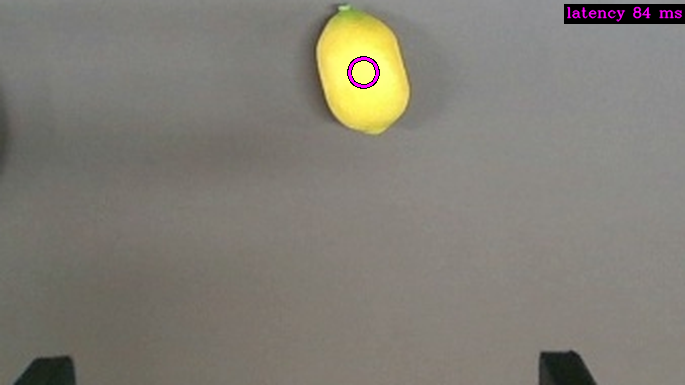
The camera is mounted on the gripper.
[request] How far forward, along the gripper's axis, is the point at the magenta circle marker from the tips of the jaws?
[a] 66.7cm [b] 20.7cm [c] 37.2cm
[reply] [c]
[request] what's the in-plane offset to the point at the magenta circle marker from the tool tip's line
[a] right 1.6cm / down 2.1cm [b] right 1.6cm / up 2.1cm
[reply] [b]
